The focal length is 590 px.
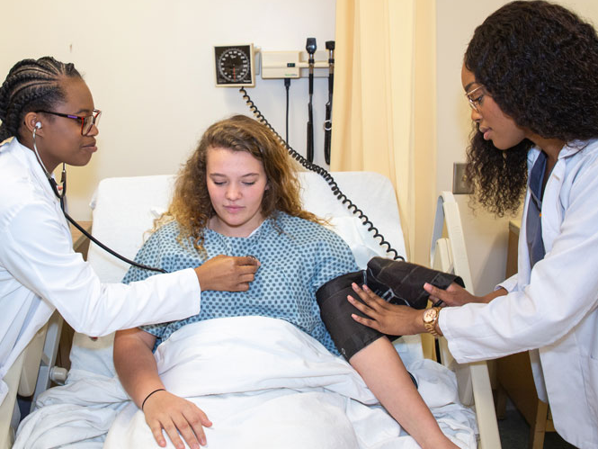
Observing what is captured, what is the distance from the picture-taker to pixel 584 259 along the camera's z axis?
44.6 inches

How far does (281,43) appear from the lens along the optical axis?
232 cm

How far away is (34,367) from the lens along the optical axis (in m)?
1.52

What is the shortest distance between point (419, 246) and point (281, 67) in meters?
0.86

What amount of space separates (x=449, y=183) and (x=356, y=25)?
804 mm

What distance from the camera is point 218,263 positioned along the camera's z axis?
1.44m

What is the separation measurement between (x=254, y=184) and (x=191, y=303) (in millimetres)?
381

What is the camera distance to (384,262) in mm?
1562

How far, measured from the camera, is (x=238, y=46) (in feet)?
7.42

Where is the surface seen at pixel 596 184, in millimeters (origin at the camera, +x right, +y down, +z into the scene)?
(572, -76, 1146)

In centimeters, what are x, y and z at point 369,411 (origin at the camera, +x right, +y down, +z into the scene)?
(16, 44, 139)

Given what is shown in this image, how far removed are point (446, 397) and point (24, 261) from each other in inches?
41.3

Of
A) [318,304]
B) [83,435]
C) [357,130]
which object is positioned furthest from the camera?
[357,130]

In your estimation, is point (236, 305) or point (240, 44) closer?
point (236, 305)

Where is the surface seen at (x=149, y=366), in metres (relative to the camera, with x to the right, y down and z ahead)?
(-0.36, 0.34, 1.41)

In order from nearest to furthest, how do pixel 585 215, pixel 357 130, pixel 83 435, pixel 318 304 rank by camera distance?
pixel 585 215 → pixel 83 435 → pixel 318 304 → pixel 357 130

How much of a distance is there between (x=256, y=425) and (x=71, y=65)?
0.94 metres

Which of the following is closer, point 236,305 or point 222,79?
point 236,305

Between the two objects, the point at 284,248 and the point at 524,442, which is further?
the point at 524,442

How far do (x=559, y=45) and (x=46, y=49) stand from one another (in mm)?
1908

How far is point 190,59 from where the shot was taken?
2.33 metres

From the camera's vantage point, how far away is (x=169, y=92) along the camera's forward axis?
7.74ft

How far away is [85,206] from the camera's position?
2.44m
